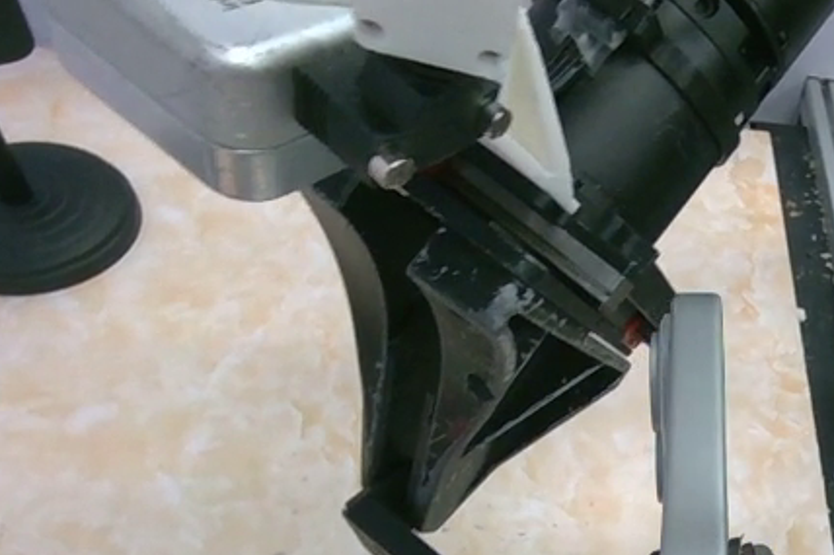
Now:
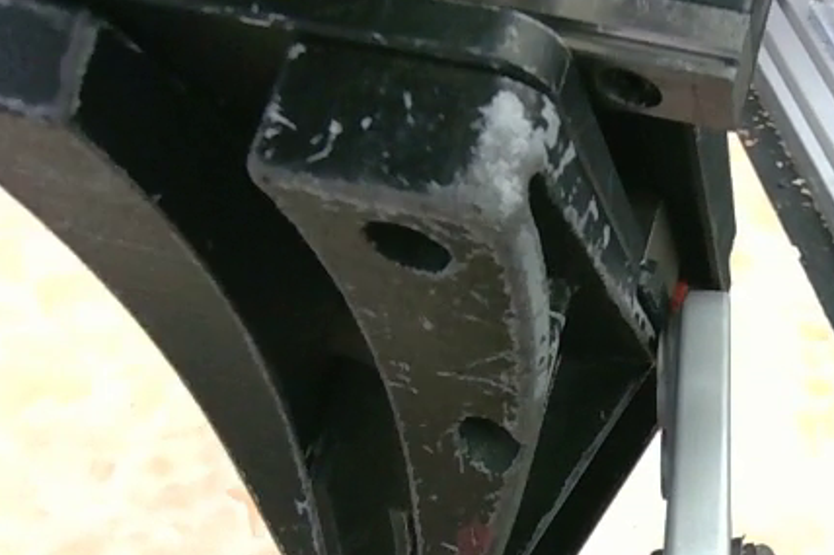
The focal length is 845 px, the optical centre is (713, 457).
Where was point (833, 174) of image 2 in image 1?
out of view
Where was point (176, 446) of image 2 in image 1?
[264, 359]
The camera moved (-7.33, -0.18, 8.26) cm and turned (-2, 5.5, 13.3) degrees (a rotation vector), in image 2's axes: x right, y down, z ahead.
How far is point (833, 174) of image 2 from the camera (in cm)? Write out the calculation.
In image 1: out of view, so can't triangulate
Depth by eye ≈ 54.4 cm
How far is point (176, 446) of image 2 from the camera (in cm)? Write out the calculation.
In image 1: (264, 359)
Lens distortion: small
With the camera's turn undone = (264, 359) rotated by (2, -5.5, -13.3) degrees = (138, 445)
Disparity in x = 138 - 176 = -38 px
Pixels from centre = 138 - 713 = -575 px
Depth = (focal length × move right - pixels from centre × move ahead) / disparity = (845 × (-7.33) - (-575) × 8.26) / (-38) = (-6193.85 - (-4749.5)) / (-38) = -1444.35 / (-38) = 38.0 cm
